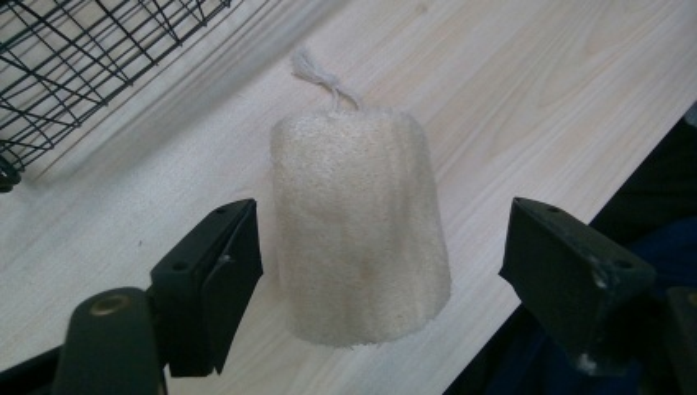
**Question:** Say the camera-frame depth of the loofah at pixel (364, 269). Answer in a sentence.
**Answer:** Its depth is about 0.115 meters.

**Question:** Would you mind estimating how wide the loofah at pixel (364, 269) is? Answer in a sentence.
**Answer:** I'd estimate 0.057 meters.

